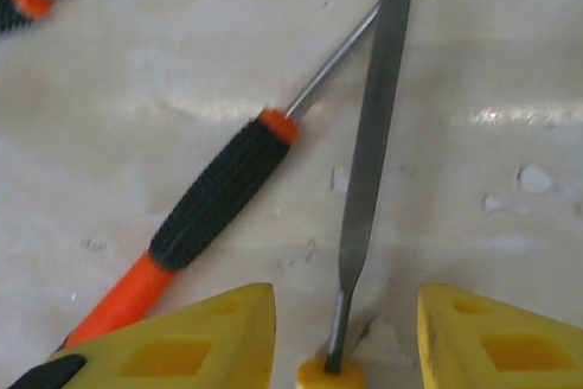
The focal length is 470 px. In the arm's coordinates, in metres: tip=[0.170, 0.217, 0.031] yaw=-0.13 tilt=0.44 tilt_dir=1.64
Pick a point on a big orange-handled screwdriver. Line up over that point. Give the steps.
Big orange-handled screwdriver: pixel (231, 179)
Spot straight below the gripper: (354, 272)
Offset right in the picture ≈ -0.027 m
Offset up in the picture ≈ 0.024 m
Picture right, in the arm's axes = (cos(yaw), sin(yaw)) = (cos(-0.13), sin(-0.13)) = (0.992, -0.130)
Picture up, in the arm's axes = (-sin(yaw), cos(yaw)) = (0.130, 0.992)
Move = offset right · picture right + offset up · picture up = -0.027 · (0.992, -0.130) + 0.024 · (0.130, 0.992) = (-0.024, 0.027) m
Target = tip + move = (0.170, 0.217) + (-0.024, 0.027) = (0.146, 0.244) m
Distance to move = √((-0.024)² + 0.027²) = 0.036 m
Already lined up (within 0.02 m)? 0.036 ≥ 0.02, so no
